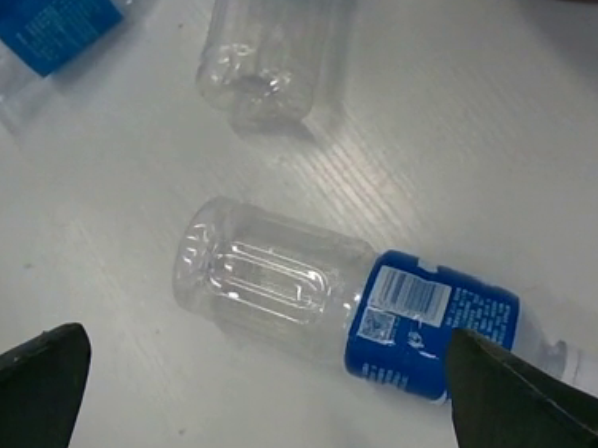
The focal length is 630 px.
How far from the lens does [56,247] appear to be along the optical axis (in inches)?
15.38

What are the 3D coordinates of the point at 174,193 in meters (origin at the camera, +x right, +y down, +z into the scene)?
(-0.075, -0.018, 0.377)

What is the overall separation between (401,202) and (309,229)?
5.3 centimetres

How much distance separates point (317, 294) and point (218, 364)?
0.232 ft

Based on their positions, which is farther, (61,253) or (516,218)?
(61,253)

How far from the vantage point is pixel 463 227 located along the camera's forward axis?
335mm

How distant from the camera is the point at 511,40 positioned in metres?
0.342

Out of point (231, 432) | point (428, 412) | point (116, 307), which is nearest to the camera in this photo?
point (428, 412)

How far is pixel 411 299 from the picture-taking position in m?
0.277

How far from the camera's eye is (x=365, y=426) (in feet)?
1.093

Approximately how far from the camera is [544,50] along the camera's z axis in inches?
13.28

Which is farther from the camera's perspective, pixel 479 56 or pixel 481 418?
pixel 479 56

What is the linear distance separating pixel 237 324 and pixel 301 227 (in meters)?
0.067

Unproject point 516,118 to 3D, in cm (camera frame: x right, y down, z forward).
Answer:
(11.5, -5.6, 33.6)

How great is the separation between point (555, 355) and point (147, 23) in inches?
11.99

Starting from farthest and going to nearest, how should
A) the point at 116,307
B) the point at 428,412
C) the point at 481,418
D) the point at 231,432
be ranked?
the point at 116,307
the point at 231,432
the point at 428,412
the point at 481,418

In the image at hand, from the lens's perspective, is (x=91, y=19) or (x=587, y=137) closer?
(x=587, y=137)

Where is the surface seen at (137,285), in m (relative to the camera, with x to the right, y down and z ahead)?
(-0.098, 0.037, 0.375)

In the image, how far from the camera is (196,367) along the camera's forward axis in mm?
359

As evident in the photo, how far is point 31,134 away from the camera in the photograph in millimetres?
405

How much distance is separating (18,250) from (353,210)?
0.218 meters

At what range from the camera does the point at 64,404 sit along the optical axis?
0.436 feet

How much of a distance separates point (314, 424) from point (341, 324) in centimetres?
5.7
